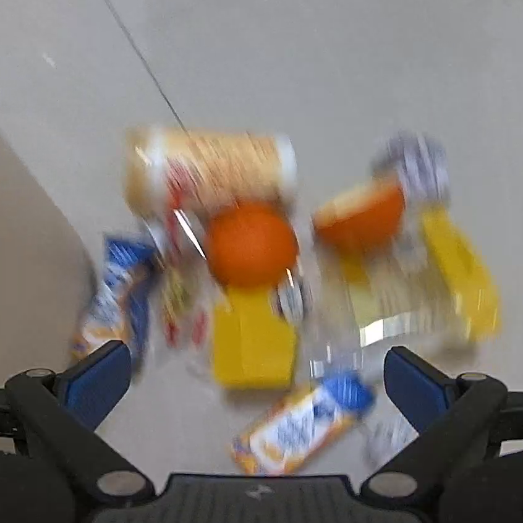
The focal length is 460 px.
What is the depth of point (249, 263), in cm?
36.7
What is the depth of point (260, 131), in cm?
45.5
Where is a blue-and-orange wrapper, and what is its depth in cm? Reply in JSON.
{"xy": [303, 423], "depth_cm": 30.6}
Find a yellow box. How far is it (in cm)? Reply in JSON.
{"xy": [252, 346], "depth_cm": 33.3}
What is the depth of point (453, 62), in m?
0.479
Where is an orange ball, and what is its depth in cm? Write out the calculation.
Position in the image: (252, 244)
Edges: (205, 245), (297, 245)
Size in the image = 297 − 205 = 92 px
True size ≈ 7.8 cm
Distance = focal length × true size / size in the image = 460 × 7.8 / 92 = 39.0 cm
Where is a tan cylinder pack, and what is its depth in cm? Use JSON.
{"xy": [212, 169], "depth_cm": 37.0}
